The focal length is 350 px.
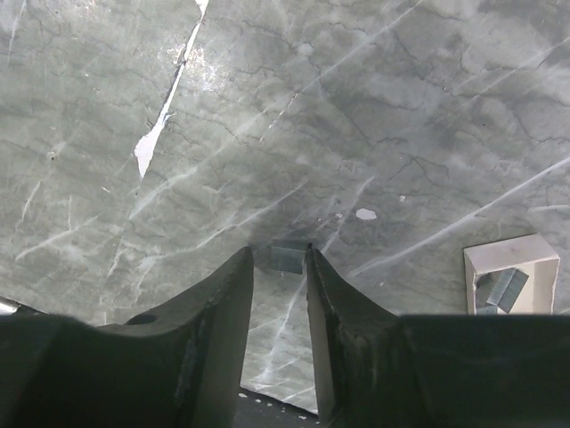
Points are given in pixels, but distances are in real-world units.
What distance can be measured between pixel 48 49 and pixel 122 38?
26mm

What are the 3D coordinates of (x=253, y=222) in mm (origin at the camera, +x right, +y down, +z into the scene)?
(-16, 4, 144)

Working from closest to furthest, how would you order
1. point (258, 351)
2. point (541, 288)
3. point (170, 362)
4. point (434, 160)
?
1. point (170, 362)
2. point (434, 160)
3. point (541, 288)
4. point (258, 351)

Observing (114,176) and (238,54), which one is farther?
(114,176)

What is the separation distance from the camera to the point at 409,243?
146 millimetres

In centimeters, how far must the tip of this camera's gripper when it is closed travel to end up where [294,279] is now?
1.7

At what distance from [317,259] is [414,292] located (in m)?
0.061

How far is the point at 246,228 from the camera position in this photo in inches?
5.76

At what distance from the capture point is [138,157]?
132 mm

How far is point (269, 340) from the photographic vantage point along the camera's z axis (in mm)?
182

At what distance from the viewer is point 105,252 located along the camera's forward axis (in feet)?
0.516

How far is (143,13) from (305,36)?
50mm

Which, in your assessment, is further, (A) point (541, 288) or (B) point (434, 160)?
(A) point (541, 288)

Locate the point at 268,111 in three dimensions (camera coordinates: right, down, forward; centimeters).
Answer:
(-0.8, -3.5, 12.1)

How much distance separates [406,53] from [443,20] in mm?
13

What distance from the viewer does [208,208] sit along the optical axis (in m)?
0.142

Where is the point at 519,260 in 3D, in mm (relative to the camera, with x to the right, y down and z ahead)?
(86, 18, 131)

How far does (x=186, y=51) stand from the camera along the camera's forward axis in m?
0.112

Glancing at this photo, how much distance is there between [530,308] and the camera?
0.158m

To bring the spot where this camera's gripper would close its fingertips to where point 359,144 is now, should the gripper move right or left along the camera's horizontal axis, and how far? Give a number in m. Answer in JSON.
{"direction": "right", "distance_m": 0.030}

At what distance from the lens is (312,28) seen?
0.107 metres

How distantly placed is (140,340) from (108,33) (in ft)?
0.349

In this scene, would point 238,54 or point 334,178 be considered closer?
point 238,54

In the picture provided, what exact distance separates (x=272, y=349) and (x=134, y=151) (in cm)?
12.0

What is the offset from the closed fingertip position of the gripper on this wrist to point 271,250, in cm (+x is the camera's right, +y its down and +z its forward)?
(-0.3, -0.2, 0.2)

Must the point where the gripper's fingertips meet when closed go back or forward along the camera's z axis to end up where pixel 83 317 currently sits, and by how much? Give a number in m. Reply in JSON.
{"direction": "forward", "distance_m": 0.032}

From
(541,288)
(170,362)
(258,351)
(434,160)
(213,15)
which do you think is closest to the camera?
(170,362)
